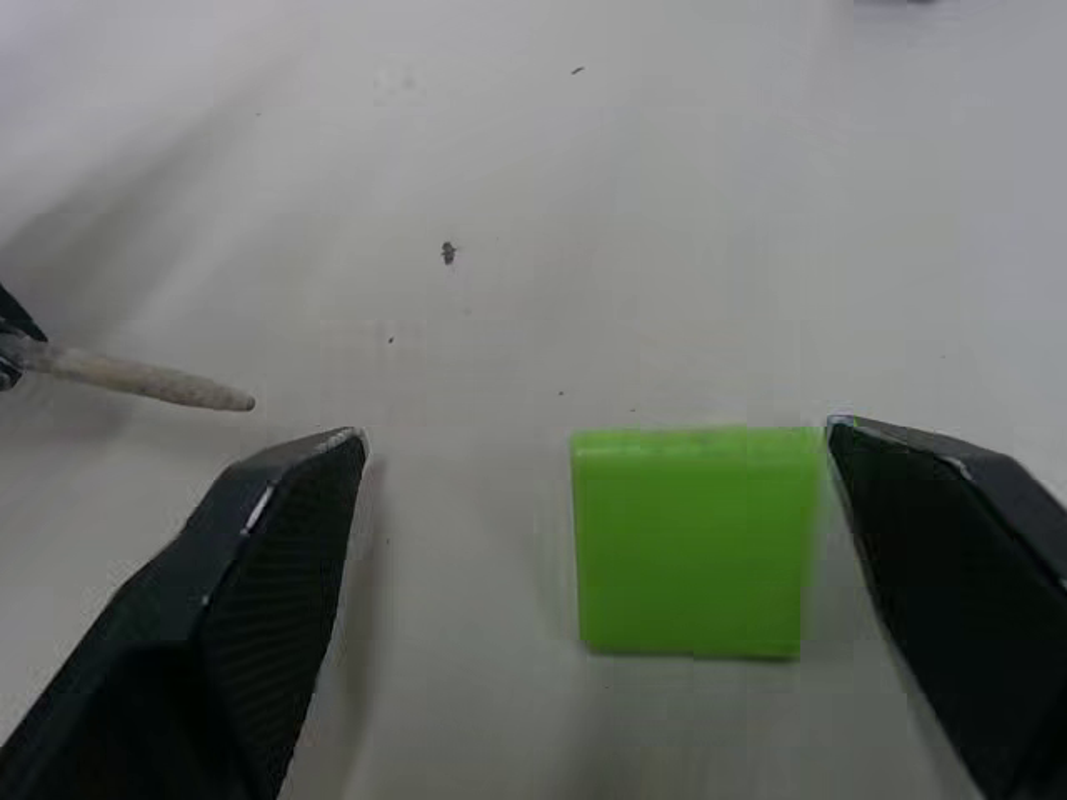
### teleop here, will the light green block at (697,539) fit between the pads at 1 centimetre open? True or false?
false

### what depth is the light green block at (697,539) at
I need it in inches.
3.1

